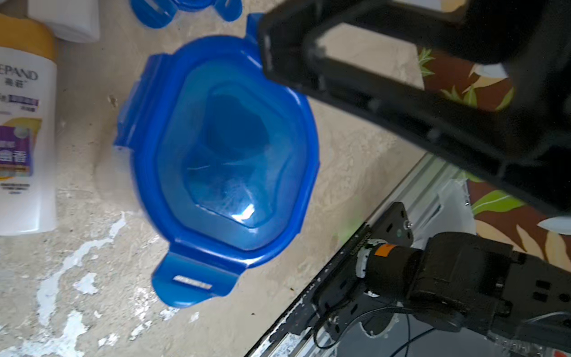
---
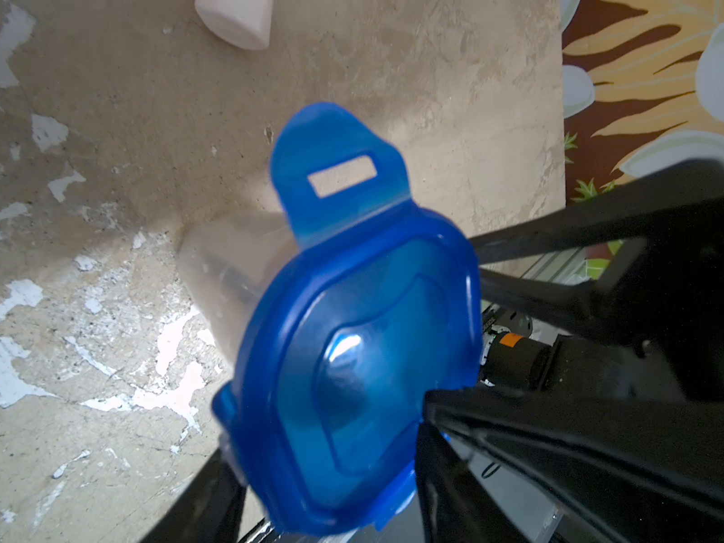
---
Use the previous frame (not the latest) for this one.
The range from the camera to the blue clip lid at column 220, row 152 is eleven centimetres.
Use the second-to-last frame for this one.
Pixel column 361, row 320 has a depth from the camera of forty centimetres.
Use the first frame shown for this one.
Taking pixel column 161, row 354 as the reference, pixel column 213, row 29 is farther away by four centimetres.
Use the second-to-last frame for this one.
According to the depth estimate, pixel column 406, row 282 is thirty-five centimetres from the camera.
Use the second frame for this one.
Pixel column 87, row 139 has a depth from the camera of fourteen centimetres.
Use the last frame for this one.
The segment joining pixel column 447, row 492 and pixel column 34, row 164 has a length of twenty-one centimetres.
